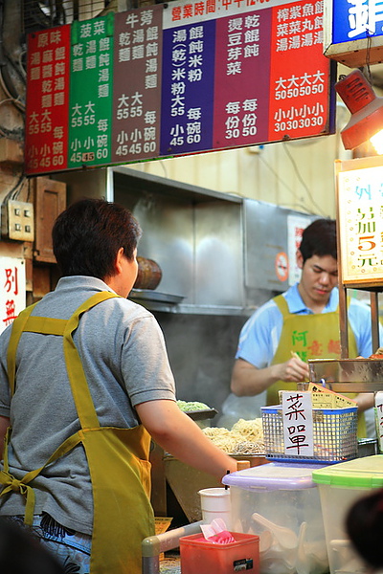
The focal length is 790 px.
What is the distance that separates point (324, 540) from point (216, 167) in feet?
15.9

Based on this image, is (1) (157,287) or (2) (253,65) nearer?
(2) (253,65)

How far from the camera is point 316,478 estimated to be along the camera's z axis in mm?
2215

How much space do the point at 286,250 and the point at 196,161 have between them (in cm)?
106

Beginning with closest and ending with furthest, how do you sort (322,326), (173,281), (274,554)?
1. (274,554)
2. (322,326)
3. (173,281)

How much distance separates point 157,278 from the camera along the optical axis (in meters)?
5.20

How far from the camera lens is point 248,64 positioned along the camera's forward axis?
374cm

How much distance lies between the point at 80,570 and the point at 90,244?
1024mm

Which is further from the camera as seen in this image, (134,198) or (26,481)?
(134,198)

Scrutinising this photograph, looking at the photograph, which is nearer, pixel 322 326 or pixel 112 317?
pixel 112 317

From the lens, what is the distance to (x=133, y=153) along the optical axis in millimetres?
3982

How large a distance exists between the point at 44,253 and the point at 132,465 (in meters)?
2.19

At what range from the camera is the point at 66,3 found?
4.48 metres

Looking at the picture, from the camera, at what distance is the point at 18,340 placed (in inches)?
102

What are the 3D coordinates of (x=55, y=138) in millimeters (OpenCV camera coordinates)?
(-739, -806, 4281)

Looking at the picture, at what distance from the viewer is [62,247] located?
2.66 m

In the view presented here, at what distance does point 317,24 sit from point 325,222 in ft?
4.81

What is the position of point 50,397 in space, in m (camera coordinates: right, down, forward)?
(-0.44, 0.34, 2.46)

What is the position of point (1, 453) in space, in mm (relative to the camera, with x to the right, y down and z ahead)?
(-685, 602, 2852)

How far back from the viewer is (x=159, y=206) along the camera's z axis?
591 cm

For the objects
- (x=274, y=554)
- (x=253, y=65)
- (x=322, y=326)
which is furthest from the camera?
(x=322, y=326)

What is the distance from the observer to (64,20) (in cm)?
450

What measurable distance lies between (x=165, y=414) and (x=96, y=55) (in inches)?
95.7
